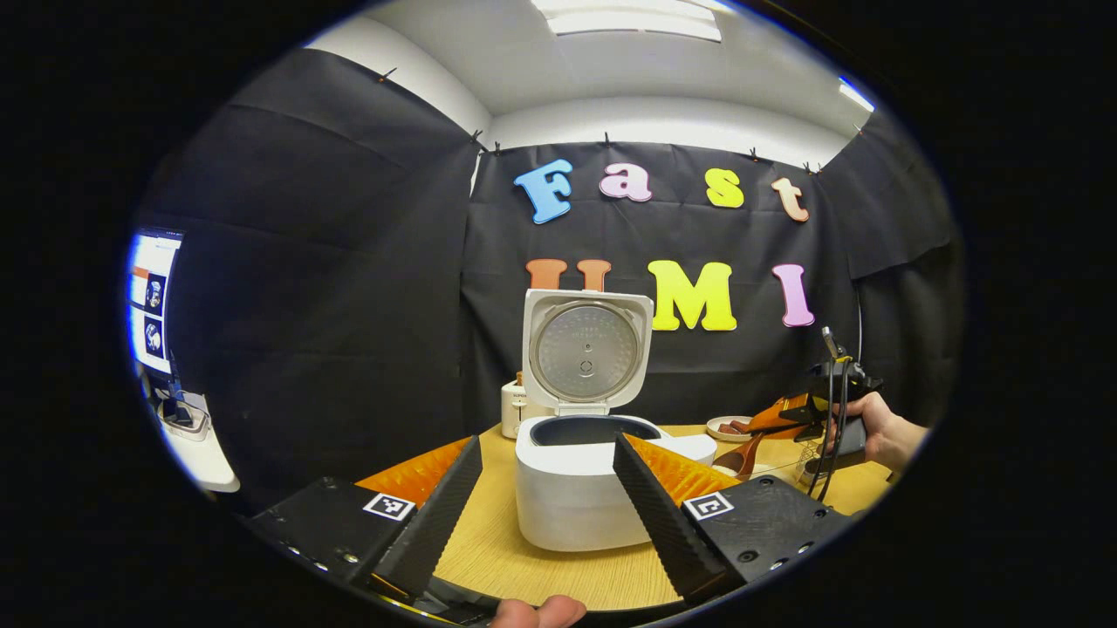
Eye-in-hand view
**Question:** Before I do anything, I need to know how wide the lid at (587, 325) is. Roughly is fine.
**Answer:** About 23cm.

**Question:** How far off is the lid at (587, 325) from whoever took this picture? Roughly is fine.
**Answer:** About 47cm.

